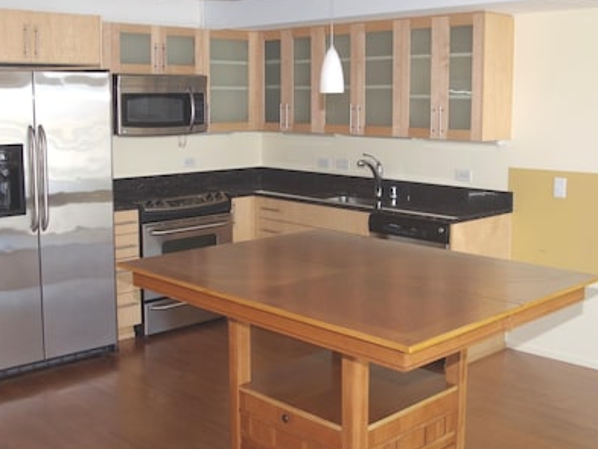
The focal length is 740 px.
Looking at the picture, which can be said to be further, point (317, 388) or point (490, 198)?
point (490, 198)

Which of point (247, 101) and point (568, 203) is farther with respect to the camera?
point (247, 101)

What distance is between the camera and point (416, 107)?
16.2 ft

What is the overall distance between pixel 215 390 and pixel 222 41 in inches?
108

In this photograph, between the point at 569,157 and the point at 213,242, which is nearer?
the point at 569,157

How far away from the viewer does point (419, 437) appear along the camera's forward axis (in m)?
3.04

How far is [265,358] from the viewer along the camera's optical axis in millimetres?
4834

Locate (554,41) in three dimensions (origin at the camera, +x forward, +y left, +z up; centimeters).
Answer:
(462, -159, 114)

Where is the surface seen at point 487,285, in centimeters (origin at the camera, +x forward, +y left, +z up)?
(294, -73, -24)

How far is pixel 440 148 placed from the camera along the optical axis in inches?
206

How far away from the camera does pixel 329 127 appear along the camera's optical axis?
551 centimetres

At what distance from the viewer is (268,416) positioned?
3.04 m

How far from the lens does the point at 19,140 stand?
429cm

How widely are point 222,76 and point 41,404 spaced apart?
2817 mm

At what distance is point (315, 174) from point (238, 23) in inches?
53.2

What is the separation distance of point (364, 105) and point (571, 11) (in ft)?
4.84

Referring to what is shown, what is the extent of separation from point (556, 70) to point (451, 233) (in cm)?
123

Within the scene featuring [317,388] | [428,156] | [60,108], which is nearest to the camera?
[317,388]

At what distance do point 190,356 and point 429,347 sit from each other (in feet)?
9.33

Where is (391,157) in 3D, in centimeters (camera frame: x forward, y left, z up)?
(554, -69, 50)

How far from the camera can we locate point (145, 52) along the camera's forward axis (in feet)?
17.2

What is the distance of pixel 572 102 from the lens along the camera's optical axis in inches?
181

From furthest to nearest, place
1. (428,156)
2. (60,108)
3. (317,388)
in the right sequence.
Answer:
(428,156) > (60,108) > (317,388)
